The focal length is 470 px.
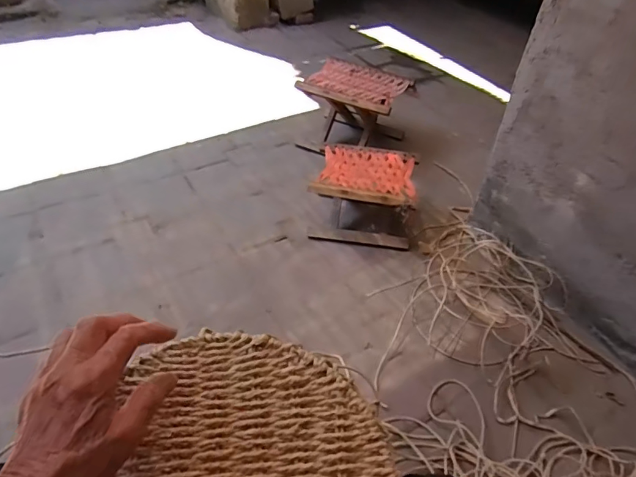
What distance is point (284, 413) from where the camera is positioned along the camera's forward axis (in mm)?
389

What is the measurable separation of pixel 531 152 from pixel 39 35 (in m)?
2.442

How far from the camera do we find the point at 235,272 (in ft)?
4.036

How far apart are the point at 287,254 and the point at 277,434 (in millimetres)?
911

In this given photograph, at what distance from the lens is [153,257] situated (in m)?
1.251

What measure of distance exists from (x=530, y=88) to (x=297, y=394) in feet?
3.044

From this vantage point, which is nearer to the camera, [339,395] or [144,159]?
[339,395]

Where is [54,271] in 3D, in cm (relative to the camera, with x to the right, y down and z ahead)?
(-64.7, 8.1, 119.9)

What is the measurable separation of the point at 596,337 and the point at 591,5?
0.753 meters

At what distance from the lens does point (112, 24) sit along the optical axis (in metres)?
2.500

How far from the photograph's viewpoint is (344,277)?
4.045 feet

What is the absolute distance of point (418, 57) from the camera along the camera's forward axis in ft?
7.947

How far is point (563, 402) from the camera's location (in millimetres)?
999

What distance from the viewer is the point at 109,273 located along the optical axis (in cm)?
119.7

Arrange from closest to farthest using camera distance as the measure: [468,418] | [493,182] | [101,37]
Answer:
[468,418]
[493,182]
[101,37]

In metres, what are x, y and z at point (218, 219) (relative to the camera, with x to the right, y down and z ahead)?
(-0.288, -0.054, 1.375)

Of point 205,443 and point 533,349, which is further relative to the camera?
point 533,349

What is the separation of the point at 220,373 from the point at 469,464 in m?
0.684

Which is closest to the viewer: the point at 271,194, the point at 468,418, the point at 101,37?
the point at 468,418

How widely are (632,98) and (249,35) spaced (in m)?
2.048

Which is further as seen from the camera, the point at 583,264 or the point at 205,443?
the point at 583,264

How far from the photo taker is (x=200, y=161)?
1.585 m

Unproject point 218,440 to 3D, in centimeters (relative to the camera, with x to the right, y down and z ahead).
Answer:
(-7.9, 16.2, 38.2)
